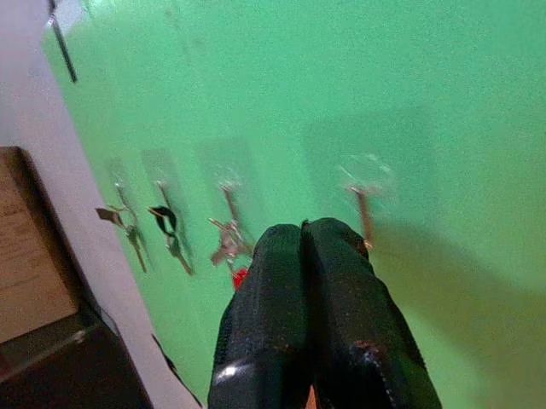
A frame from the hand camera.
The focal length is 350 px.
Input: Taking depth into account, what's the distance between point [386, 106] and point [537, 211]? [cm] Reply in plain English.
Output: approx 4.7cm
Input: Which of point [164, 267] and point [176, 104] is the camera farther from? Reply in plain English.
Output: The more distant is point [164, 267].
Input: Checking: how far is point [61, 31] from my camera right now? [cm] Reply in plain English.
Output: That's 30.1cm.
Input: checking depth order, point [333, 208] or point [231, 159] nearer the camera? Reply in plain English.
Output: Point [333, 208] is the nearer one.
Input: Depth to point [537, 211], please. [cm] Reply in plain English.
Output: I'd say 8.4cm.
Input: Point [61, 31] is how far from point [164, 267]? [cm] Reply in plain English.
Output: Roughly 22.8cm in a straight line.
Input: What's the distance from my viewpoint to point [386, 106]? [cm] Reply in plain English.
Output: Its depth is about 10.2cm.
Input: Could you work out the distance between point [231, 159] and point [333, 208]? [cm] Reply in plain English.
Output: Straight line: 6.5cm.
